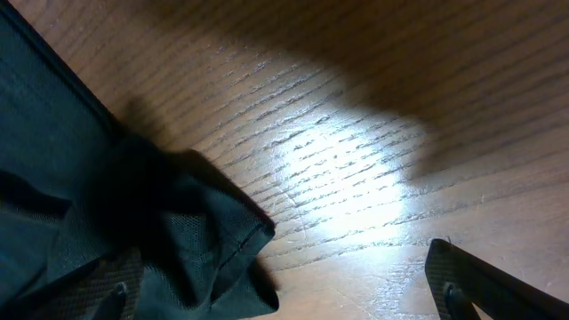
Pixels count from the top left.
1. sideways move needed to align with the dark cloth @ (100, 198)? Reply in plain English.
The side offset from the fingertips to the dark cloth works out to 7.1 cm left.
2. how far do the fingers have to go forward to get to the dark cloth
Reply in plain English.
The dark cloth lies ahead of the gripper tips, along the gripper axis, by 2.3 cm.
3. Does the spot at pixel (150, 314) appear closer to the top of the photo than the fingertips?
No.
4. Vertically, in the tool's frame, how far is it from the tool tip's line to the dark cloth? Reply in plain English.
On the wrist cam picture, the dark cloth is away from where the fingers aim, vertically, by 1.0 cm up.
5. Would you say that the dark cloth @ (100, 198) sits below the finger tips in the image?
No.
